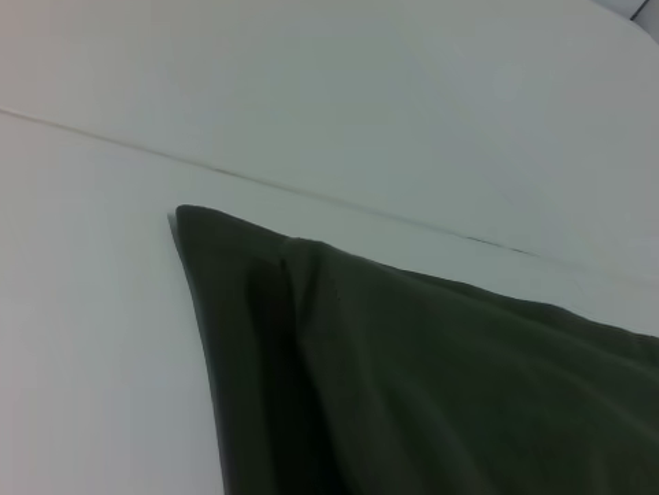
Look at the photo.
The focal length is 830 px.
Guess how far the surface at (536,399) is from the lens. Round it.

The camera is 35 cm from the surface at (536,399).

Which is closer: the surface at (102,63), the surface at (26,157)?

Going with the surface at (26,157).

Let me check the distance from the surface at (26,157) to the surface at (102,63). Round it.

Around 9 cm.

